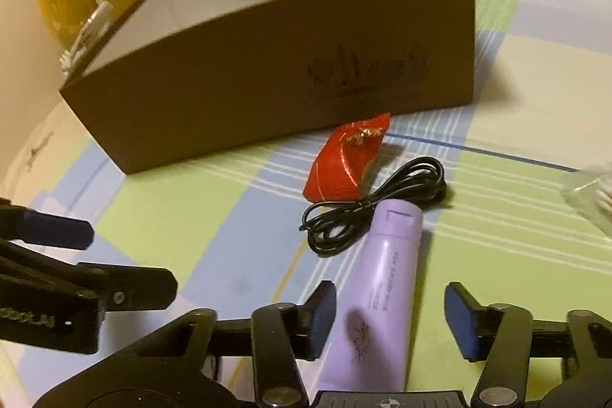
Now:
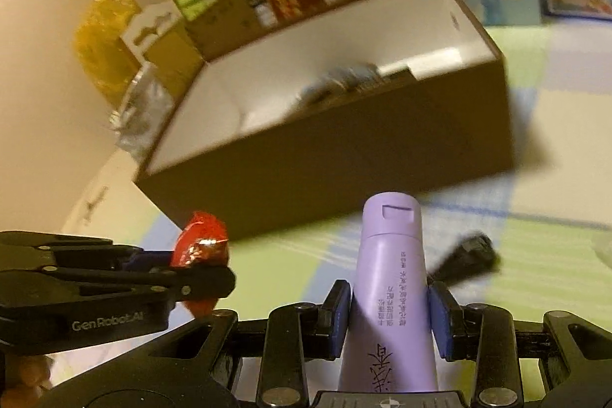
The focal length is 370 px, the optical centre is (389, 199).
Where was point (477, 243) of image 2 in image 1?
[426, 170]
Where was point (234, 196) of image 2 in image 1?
[162, 110]
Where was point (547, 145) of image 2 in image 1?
[511, 84]
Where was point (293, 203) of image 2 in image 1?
[225, 121]
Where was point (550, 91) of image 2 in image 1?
[518, 36]
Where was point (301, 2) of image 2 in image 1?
out of view
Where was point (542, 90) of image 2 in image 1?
[509, 35]
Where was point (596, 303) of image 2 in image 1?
[564, 250]
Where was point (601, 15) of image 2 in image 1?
out of view
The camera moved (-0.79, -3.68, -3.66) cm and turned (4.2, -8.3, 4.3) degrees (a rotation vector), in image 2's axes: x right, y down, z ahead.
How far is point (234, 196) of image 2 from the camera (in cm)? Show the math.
In image 1: (162, 110)
Lens distortion: too large to triangulate
Estimated depth ≈ 31.3 cm
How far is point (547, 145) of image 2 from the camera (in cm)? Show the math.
In image 1: (511, 84)
Lens distortion: too large to triangulate
Estimated depth ≈ 32.5 cm
